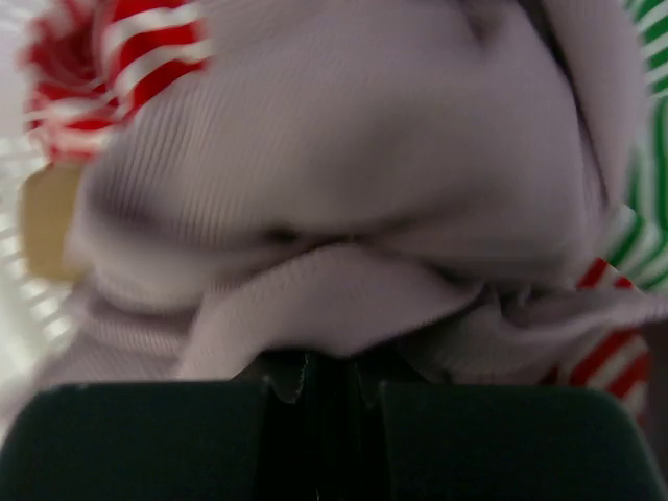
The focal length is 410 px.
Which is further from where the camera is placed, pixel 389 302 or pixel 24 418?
pixel 389 302

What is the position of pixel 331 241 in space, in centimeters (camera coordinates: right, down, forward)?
(-0.2, -0.3, 10.4)

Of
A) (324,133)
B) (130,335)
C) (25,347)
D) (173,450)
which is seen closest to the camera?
(173,450)

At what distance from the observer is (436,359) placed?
4.19 inches

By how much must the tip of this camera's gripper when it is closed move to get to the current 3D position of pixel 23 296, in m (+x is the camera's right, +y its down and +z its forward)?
(-0.233, 0.012, 0.152)

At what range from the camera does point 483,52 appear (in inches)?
3.81

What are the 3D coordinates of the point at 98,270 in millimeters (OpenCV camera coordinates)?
(-63, 4, 106)

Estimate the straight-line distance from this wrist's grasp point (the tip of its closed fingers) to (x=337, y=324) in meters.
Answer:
0.06

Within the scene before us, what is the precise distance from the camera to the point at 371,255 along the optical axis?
10.0cm

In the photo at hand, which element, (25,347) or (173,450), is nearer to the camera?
(173,450)

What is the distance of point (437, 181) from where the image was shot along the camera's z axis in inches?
3.72

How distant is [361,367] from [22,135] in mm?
286

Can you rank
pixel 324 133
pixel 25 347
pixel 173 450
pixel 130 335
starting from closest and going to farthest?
pixel 173 450 < pixel 324 133 < pixel 130 335 < pixel 25 347

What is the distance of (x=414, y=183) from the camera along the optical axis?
0.313 feet

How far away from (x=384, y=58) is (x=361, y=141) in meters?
0.02

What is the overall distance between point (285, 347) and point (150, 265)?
0.138ft

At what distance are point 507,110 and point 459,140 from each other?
0.01 m

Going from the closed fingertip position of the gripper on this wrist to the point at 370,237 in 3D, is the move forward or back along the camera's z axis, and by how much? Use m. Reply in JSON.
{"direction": "back", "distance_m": 0.045}

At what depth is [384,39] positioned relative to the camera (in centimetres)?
9.3

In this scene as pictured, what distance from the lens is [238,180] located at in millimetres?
94

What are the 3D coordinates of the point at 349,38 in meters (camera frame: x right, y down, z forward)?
(0.003, -0.050, 0.093)

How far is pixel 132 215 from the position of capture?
0.10 m

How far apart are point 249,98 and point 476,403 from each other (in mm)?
81

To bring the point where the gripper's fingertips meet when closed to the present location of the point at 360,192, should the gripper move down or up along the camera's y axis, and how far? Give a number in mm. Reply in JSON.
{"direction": "up", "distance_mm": 34}

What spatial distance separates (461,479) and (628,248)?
0.529 feet

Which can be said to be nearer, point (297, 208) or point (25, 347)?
point (297, 208)

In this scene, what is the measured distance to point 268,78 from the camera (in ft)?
0.30
